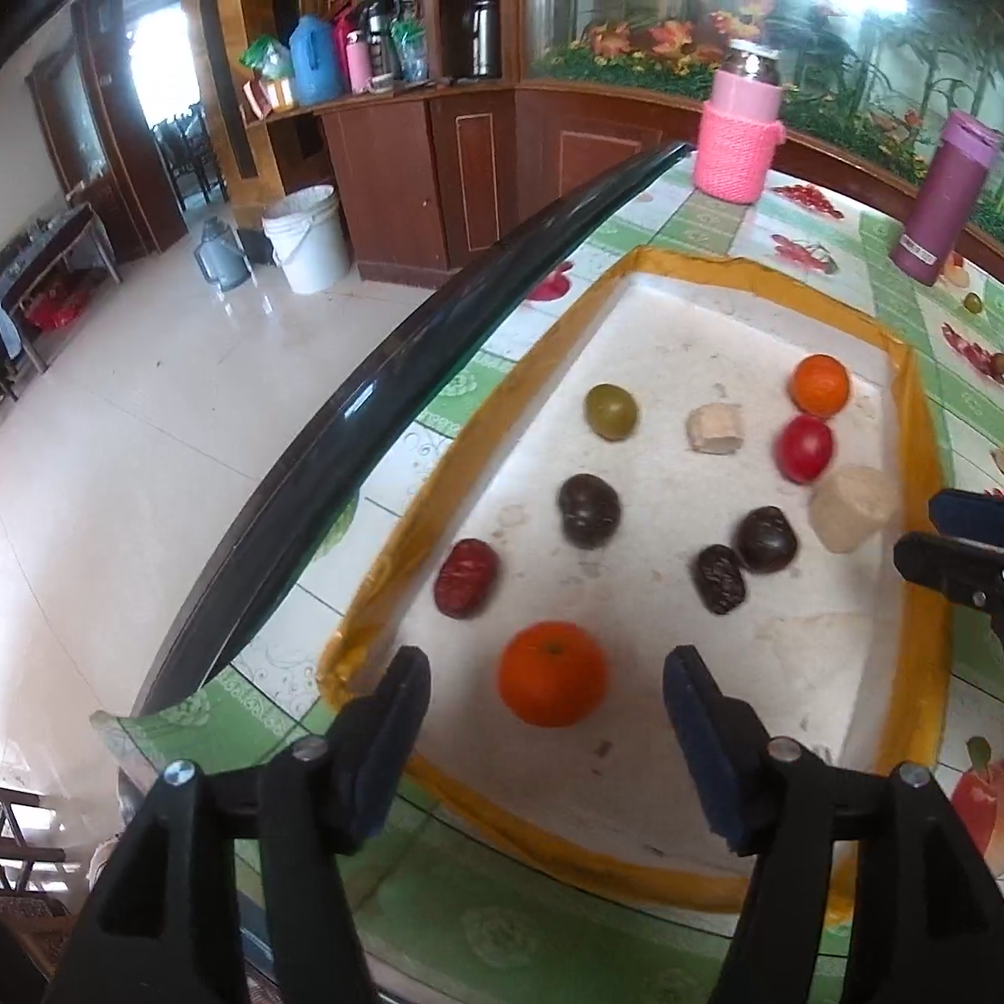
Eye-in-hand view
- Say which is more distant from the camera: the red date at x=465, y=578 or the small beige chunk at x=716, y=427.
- the small beige chunk
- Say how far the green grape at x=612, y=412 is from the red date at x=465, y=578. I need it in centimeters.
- 9 centimeters
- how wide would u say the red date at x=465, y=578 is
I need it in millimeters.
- 20 millimeters
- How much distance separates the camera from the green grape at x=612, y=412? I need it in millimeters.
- 198 millimeters
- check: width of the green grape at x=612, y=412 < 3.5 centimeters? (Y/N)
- Y
